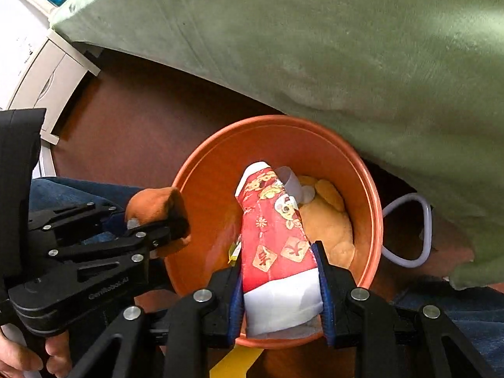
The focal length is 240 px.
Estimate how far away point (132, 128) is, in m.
0.701
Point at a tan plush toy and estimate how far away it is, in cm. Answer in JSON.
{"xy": [326, 222], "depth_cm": 33.8}
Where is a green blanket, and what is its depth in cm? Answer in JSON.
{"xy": [440, 45], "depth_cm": 7.8}
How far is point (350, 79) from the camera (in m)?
0.149
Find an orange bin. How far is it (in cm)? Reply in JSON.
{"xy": [277, 139], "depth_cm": 28.0}
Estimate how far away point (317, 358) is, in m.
0.399
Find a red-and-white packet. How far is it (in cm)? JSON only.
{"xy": [279, 264], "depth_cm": 9.7}
